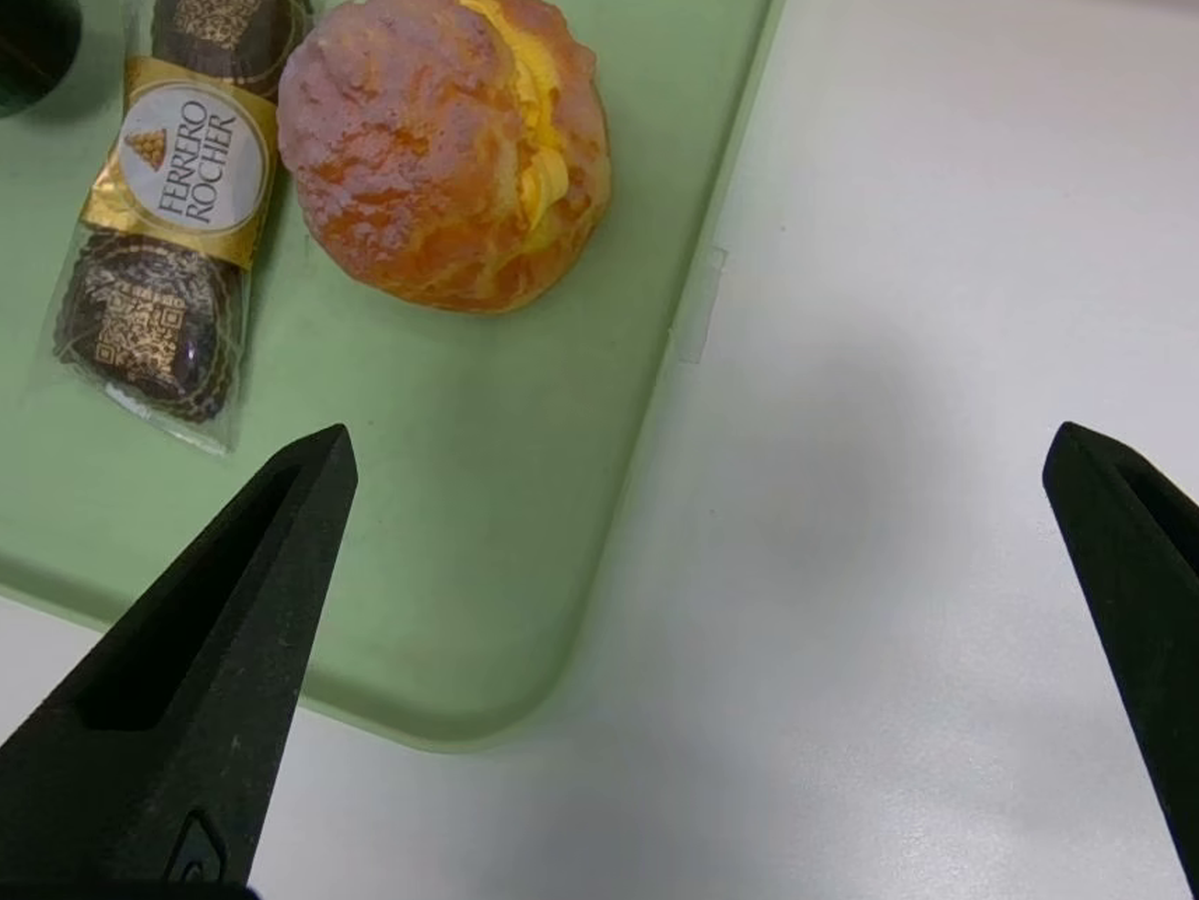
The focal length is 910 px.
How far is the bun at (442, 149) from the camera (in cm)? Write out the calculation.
Physical span ≈ 7.3 cm
Edges: (280, 149), (607, 149)
Apparent span = 607 - 280 = 327 px
Depth = focal length × physical span / apparent span = 910 × 7.3 / 327 = 20.3 cm
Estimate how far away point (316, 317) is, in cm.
24.6
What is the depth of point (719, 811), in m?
0.218
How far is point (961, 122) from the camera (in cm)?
22.8
